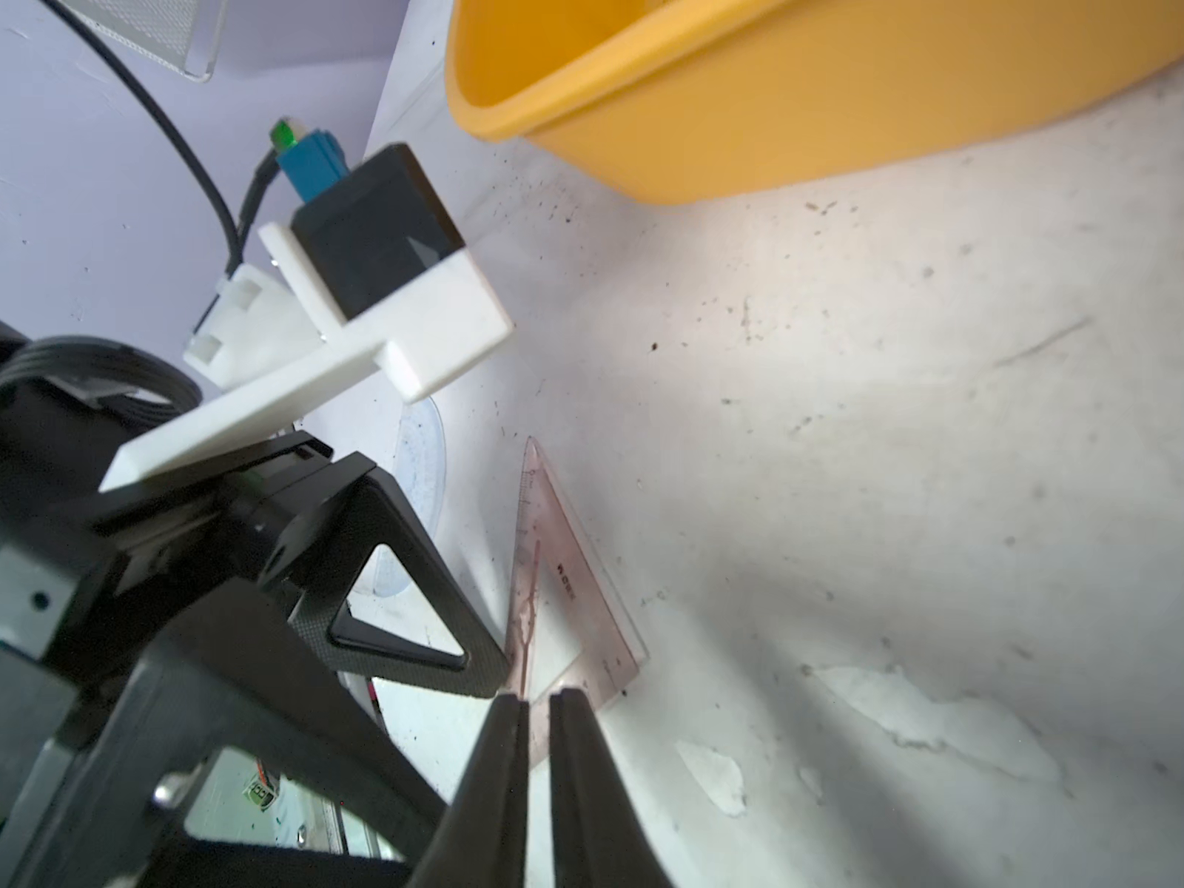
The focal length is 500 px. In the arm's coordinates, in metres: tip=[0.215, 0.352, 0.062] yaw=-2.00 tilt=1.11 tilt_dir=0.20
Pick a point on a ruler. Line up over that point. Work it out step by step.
Ruler: pixel (603, 667)
Going straight down, the gripper lands at: (685, 699)
Error right in the image ≈ -0.027 m
Error up in the image ≈ 0.005 m
Image right, in the arm's axes = (cos(yaw), sin(yaw)) = (cos(-2.00), sin(-2.00)) = (-0.416, -0.909)
Image up, in the arm's axes = (-sin(yaw), cos(yaw)) = (0.909, -0.416)
Move = error right × image right + error up × image up = -0.027 × (-0.416, -0.909) + 0.005 × (0.909, -0.416) = (0.016, 0.022) m
Goal = tip + move = (0.215, 0.352) + (0.016, 0.022) = (0.231, 0.374) m
Distance to move = √(0.016² + 0.022²) = 0.027 m
Lined up to begin with (within 0.02 m)? 0.027 ≥ 0.02, so no
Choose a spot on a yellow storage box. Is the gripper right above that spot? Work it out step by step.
Yellow storage box: pixel (583, 84)
Going straight down, the gripper lands at: (685, 699)
Error right in the image ≈ 0.037 m (measured in the arm's xy plane; from this camera angle, the point appears left of the landing spot)
Error up in the image ≈ 0.101 m
Image right, in the arm's axes = (cos(yaw), sin(yaw)) = (cos(-2.00), sin(-2.00)) = (-0.416, -0.909)
Image up, in the arm's axes = (-sin(yaw), cos(yaw)) = (0.909, -0.416)
Move = error right × image right + error up × image up = 0.037 × (-0.416, -0.909) + 0.101 × (0.909, -0.416) = (0.076, -0.076) m
Goal = tip + move = (0.215, 0.352) + (0.076, -0.076) = (0.291, 0.276) m
Distance to move = √(0.076² + (-0.076)²) = 0.107 m
Lined up (within 0.02 m)? 0.107 ≥ 0.02, so no
